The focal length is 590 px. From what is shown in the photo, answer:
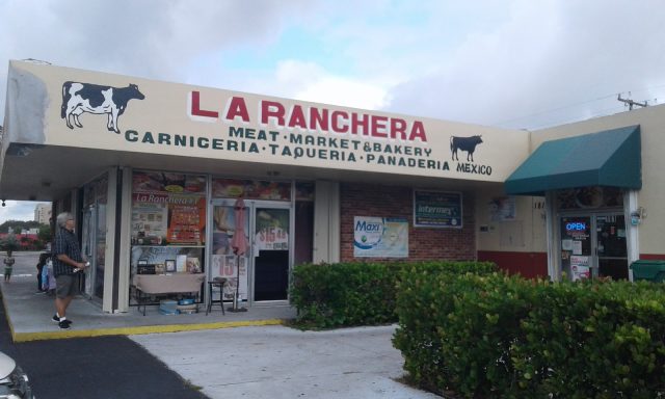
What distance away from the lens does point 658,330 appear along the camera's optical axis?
4.10m

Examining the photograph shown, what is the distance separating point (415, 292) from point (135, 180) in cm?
761

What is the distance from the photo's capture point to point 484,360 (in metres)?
5.61

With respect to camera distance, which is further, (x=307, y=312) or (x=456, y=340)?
(x=307, y=312)

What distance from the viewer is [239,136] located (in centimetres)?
1117

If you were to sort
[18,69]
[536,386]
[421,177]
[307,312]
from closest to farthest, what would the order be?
[536,386] → [18,69] → [307,312] → [421,177]

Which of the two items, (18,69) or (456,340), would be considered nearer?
(456,340)

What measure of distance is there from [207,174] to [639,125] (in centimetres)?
920

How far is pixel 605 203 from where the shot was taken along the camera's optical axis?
43.2 feet

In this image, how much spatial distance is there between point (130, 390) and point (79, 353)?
2.40 m

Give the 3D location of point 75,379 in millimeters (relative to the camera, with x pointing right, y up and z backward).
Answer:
(-2960, -2075, -6828)

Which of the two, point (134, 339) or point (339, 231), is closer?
point (134, 339)

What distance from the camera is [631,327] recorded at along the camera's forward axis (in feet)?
13.7

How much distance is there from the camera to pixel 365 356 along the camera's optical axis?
8281 mm

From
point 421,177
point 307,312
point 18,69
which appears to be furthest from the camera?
point 421,177

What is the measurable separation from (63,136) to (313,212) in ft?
20.4

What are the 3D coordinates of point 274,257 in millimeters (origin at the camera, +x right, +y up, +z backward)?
(-1321, -1321, -13586)

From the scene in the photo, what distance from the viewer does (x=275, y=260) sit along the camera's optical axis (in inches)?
535

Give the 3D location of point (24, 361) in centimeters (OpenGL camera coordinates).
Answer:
(-406, -213, -782)

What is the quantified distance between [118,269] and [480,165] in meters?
8.43

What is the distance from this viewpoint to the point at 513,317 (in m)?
5.39

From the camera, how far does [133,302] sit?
12172mm

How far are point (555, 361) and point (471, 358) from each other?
1.03 metres
